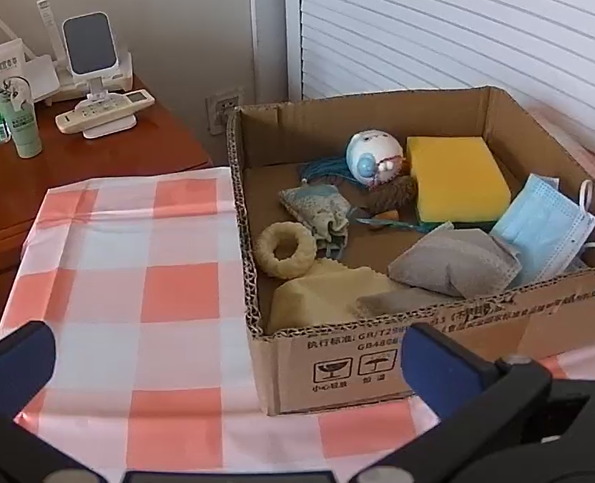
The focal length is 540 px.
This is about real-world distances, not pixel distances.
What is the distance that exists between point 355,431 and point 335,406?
0.019 metres

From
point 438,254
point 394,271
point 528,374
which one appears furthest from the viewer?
point 394,271

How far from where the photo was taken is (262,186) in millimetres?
441

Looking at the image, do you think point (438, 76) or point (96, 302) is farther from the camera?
point (438, 76)

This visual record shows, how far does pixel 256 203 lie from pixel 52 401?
0.217 metres

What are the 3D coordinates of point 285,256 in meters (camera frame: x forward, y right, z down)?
(0.368, -0.008, 0.010)

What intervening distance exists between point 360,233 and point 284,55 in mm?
738

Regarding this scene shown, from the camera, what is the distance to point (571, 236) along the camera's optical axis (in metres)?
0.312

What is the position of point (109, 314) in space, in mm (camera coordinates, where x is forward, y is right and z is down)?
(349, -128, 52)

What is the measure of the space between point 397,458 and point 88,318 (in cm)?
32.0

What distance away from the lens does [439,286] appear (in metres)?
0.322

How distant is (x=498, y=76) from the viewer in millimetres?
608

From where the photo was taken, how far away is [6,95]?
21.72 inches

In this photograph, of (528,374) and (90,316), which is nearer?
(528,374)

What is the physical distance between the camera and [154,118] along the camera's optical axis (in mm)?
681

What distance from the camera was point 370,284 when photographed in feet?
1.120

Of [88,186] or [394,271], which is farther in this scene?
[88,186]

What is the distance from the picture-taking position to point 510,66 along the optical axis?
1.916 ft

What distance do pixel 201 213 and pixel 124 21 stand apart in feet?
1.904

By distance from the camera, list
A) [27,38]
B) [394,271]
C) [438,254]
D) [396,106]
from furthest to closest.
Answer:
[27,38] → [396,106] → [394,271] → [438,254]

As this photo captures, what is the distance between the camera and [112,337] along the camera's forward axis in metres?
0.335

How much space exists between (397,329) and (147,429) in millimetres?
151

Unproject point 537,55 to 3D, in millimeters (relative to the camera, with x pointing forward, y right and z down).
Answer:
(542, 281, -204)
